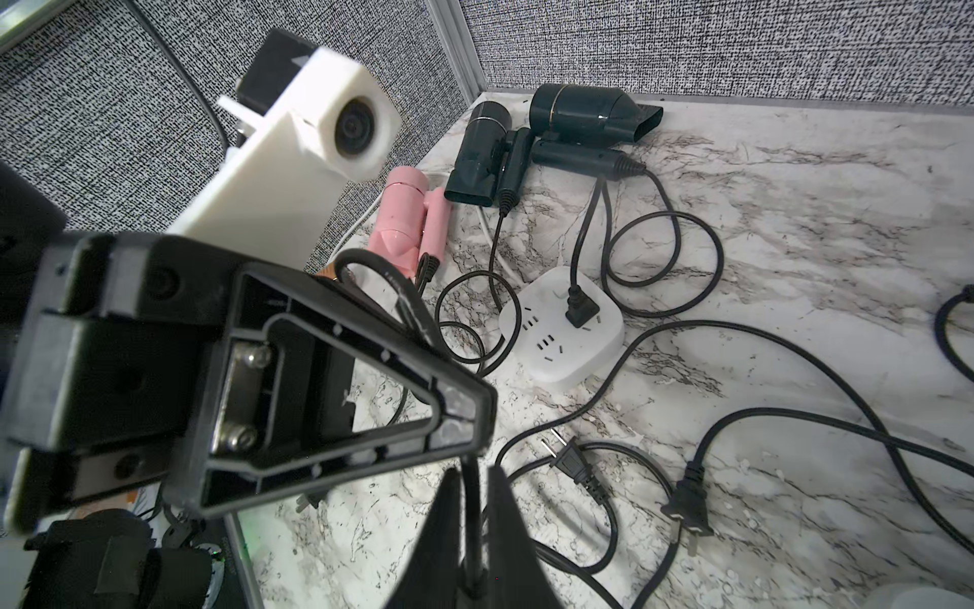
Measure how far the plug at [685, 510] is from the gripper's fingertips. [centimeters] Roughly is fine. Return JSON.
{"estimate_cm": 21}

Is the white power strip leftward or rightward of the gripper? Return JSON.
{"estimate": "right"}

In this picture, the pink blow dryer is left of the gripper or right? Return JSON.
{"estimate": "left"}

